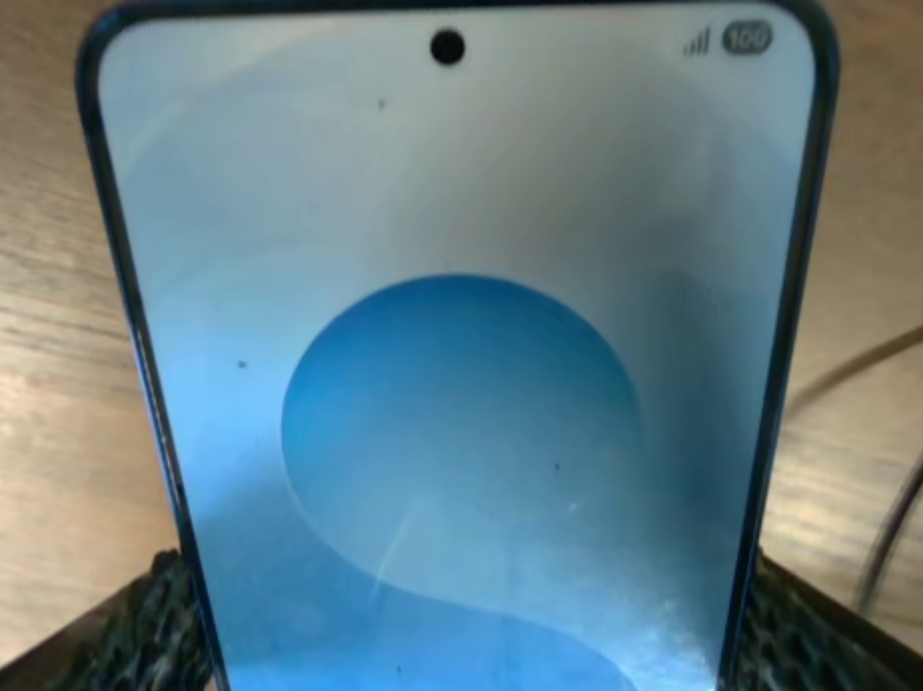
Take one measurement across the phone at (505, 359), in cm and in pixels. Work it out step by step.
Physical size ≈ 7.5 cm
Edge pixels: (138, 359), (788, 359)
Size in pixels = 788 − 138 = 650 px
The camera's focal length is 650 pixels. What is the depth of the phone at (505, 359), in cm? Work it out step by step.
Depth = focal length × physical size / size in pixels = 650 × 7.5 / 650 = 7.5 cm
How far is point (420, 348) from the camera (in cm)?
7.4
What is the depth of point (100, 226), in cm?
19.6
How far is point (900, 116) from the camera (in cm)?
18.0
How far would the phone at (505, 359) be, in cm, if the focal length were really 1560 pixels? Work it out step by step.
Depth = focal length × physical size / size in pixels = 1560 × 7.5 / 650 = 18.0 cm
